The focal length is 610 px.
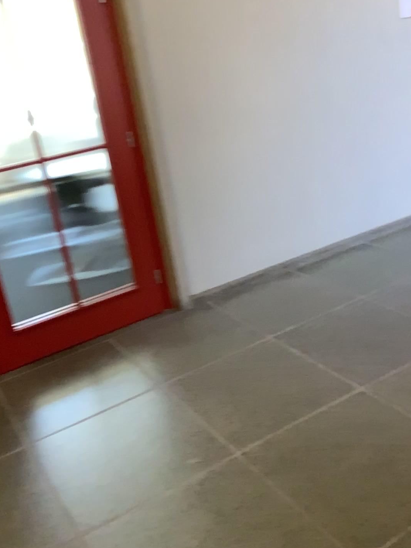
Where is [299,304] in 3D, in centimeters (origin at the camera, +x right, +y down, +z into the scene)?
(56, 19, 369)

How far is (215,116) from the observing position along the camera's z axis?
12.2 ft

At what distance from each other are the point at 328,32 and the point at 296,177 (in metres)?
0.98

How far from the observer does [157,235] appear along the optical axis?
377 cm

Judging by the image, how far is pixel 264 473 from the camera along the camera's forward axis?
2.37m

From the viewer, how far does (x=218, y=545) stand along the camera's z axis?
208 centimetres

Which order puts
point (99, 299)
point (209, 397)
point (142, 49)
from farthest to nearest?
point (99, 299) → point (142, 49) → point (209, 397)

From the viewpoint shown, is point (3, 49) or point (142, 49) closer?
point (3, 49)

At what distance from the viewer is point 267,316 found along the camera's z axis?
3.62 metres

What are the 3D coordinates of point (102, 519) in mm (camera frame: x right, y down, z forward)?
(-376, 892, 2280)

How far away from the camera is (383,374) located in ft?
9.40

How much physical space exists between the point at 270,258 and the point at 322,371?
1.37 metres

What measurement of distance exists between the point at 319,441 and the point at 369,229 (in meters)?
2.38

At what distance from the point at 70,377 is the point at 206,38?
2.09 m

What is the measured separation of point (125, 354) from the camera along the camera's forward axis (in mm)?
3456

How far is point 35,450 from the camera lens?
107 inches

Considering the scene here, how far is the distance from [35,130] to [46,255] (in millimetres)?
692

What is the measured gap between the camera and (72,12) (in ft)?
10.3

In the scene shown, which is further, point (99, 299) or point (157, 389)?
point (99, 299)

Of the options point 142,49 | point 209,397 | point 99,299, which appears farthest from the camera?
point 99,299

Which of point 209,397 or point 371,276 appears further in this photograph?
point 371,276

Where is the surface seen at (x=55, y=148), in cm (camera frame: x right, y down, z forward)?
(-81, -68, 328)

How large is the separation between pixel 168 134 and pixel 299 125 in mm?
980
